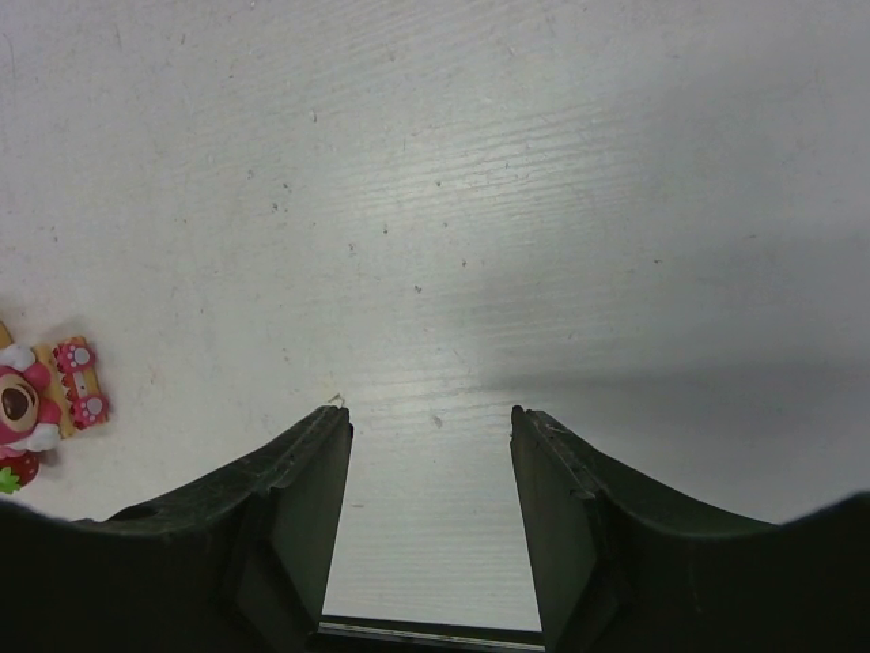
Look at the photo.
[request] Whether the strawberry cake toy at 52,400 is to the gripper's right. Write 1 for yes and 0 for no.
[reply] 0
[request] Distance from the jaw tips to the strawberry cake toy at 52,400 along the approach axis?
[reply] 0.053 m
